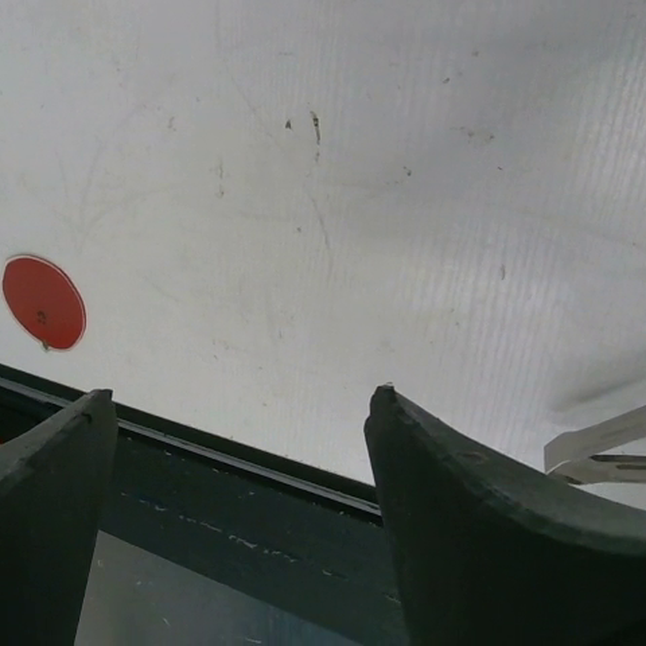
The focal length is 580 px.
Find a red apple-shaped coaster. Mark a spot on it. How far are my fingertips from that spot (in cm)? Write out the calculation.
Where the fingertips would meet: pixel (240, 397), depth ≈ 14.9 cm
Red apple-shaped coaster: pixel (45, 302), depth ≈ 47.4 cm
Ahead = object depth - fingertip depth = 47.4 - 14.9 = 32.5 cm
Right of the fingertips ≈ -16.3 cm
Down from the fingertips ≈ -3.9 cm
Distance = sqrt(ahead^2 + right^2 + down^2) = sqrt(32.5^2 + (-16.3)^2 + (-3.9)^2) = 36.6 cm
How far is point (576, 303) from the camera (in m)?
0.30
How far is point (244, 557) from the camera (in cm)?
49.3
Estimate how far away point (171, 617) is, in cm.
58.3
